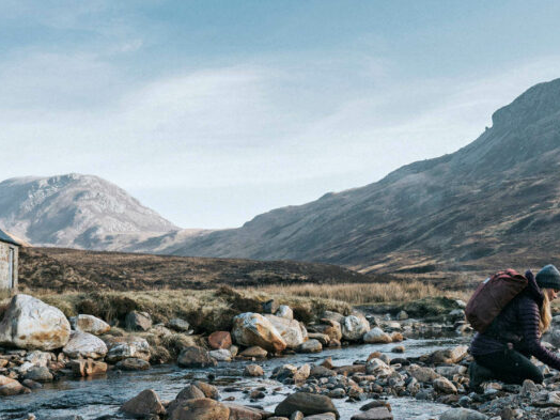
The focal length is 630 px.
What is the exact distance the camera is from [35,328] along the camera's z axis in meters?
17.8

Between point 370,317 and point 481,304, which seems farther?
point 370,317

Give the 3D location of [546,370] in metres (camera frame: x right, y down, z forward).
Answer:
(4.80, 2.89, 10.81)

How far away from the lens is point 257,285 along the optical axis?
52946 millimetres

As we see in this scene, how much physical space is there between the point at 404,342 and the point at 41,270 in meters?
29.4

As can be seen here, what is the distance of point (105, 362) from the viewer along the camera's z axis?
17.3m

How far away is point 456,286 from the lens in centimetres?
4849

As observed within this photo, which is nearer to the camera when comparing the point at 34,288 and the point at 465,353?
the point at 465,353

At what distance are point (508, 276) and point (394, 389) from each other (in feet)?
11.8

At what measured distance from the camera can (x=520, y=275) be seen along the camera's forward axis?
9553 mm

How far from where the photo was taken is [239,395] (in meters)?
12.2

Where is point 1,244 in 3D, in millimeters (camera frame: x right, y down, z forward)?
(-14218, 1854, 33725)

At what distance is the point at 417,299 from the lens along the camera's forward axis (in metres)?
33.9

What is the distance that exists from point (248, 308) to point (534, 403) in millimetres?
17516

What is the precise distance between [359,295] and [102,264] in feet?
118

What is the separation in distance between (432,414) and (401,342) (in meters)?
13.1

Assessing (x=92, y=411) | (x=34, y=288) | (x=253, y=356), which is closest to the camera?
(x=92, y=411)

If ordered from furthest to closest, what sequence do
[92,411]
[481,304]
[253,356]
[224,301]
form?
1. [224,301]
2. [253,356]
3. [92,411]
4. [481,304]

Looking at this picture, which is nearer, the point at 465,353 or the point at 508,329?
the point at 508,329

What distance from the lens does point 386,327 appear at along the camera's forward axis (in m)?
26.1

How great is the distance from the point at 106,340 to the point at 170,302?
534 centimetres

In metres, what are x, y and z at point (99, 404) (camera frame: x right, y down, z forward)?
(-3.33, 3.67, 11.96)

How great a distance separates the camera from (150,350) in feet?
60.5
